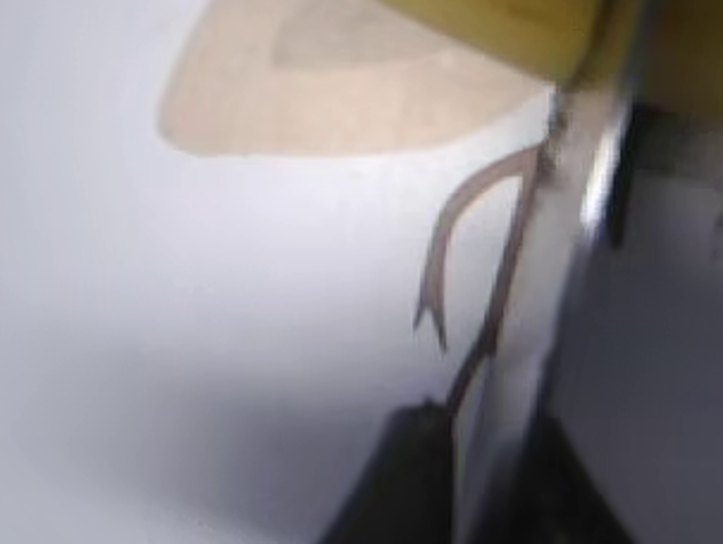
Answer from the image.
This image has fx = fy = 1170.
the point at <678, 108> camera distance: 101 mm.
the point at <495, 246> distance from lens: 130 mm.
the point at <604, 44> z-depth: 96 mm.
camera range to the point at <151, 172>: 137 mm.
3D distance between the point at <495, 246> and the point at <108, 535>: 60 mm.
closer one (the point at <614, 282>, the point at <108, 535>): The point at <614, 282>.
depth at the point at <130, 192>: 138 mm.
